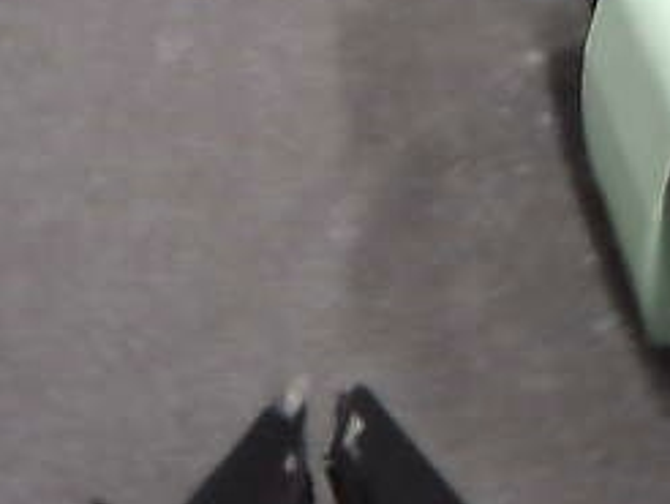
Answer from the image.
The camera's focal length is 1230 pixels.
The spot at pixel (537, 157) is 0.00 m above the work surface.
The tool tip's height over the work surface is 0.12 m.
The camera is 0.21 m above the work surface.
